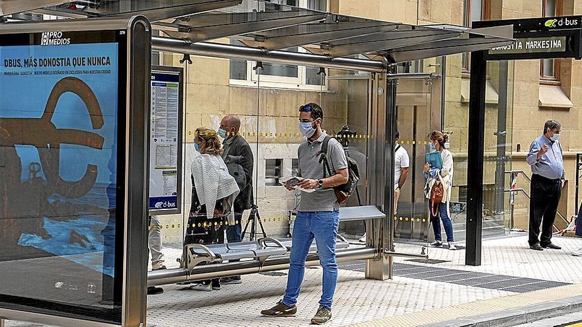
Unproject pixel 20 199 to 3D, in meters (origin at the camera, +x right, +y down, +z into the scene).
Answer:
(-2.02, 0.27, 7.16)

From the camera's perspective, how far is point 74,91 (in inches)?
266

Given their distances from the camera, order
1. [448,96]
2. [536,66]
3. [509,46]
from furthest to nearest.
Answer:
[536,66] → [448,96] → [509,46]

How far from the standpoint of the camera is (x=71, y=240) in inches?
270

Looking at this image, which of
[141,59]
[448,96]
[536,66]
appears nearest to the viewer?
[141,59]

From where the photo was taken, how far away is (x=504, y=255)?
15.3 m

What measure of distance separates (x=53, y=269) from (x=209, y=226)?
3246 millimetres

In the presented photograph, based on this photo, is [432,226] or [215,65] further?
[432,226]

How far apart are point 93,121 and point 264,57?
391cm

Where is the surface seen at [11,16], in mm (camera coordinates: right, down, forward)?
(-2354, -1242, 8070)

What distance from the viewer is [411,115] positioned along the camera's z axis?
1294cm

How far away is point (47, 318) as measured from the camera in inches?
272

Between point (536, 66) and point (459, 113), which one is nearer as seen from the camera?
point (459, 113)

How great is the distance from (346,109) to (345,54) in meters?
0.69

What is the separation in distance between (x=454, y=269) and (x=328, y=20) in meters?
5.14

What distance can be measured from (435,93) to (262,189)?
12.0 ft

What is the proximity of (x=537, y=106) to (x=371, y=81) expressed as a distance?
40.5 feet

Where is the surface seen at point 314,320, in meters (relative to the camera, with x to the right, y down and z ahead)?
(0.22, 1.49, 9.09)

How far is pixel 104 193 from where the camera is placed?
21.6 ft

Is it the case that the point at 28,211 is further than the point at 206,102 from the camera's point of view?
No

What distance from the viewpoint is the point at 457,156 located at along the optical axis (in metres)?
18.0

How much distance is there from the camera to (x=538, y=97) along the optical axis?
23.1 meters

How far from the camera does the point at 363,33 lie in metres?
10.2
